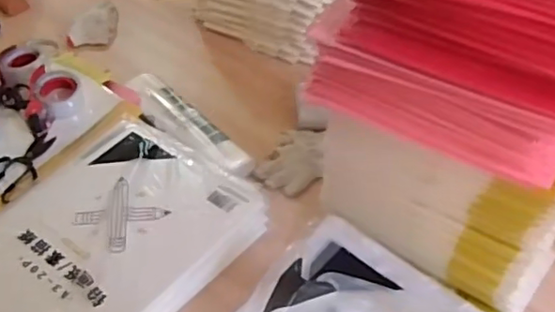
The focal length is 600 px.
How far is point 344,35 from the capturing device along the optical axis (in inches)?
29.06

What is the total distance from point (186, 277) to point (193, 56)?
590 millimetres

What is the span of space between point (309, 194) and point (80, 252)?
398 millimetres

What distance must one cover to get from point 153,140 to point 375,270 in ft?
1.347

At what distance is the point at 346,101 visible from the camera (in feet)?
2.702

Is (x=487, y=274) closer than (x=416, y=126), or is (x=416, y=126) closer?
(x=416, y=126)

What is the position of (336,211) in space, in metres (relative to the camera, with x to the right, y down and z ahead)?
(0.084, 0.084, 0.953)

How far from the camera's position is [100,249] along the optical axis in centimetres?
83.8

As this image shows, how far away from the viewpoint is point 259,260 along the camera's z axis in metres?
0.974

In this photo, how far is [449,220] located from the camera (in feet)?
2.797

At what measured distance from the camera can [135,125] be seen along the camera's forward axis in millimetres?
1047

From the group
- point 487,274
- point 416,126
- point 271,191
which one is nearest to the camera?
point 416,126

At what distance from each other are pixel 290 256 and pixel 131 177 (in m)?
0.289

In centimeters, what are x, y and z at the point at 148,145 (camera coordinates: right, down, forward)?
(-22.0, -1.8, 100.2)

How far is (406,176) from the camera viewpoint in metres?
0.841

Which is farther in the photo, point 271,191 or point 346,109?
point 271,191

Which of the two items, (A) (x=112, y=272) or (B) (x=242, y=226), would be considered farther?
(B) (x=242, y=226)

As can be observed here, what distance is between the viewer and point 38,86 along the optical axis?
3.516ft

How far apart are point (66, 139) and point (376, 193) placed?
1.827ft

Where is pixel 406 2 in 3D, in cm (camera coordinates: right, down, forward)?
(13.0, -16.3, 68.1)

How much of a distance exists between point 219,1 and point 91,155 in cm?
49.6

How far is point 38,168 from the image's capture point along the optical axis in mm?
994

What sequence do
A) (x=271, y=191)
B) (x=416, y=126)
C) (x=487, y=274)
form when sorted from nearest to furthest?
1. (x=416, y=126)
2. (x=487, y=274)
3. (x=271, y=191)
